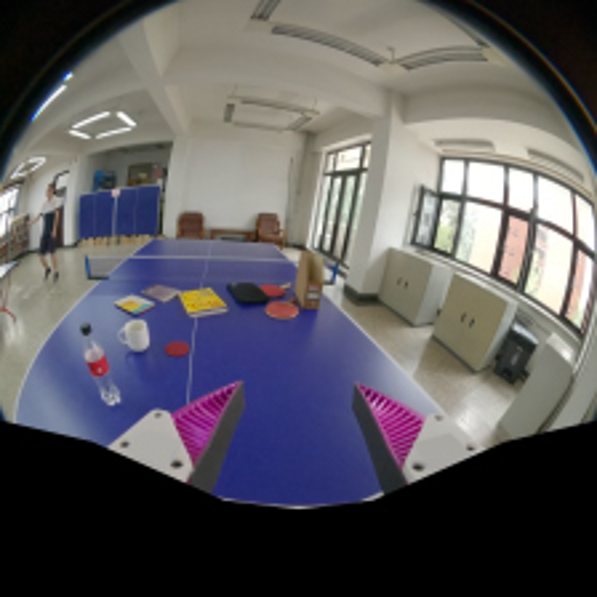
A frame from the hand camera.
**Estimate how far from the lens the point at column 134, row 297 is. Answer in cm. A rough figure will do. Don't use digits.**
one hundred centimetres

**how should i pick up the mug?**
gently, by the handle

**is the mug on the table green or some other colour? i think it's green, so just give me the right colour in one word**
white

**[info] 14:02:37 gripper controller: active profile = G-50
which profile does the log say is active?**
profile G-50

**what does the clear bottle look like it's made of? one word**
plastic

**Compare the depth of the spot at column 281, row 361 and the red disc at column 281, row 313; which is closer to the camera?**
the spot at column 281, row 361

